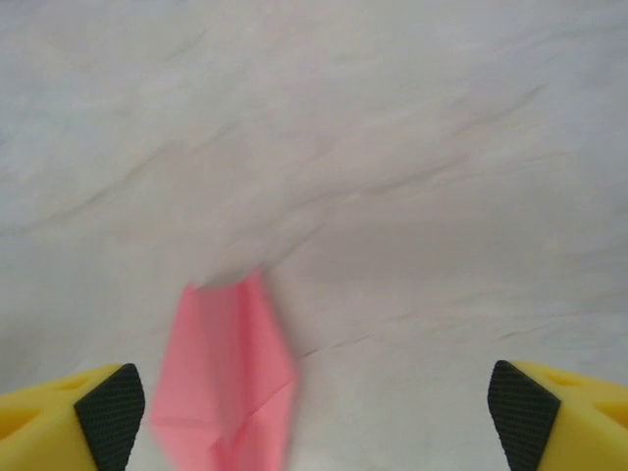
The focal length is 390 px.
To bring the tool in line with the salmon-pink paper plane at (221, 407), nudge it left.
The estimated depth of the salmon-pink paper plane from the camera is 0.280 m.
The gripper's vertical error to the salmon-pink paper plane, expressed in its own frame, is 0.163 m down.
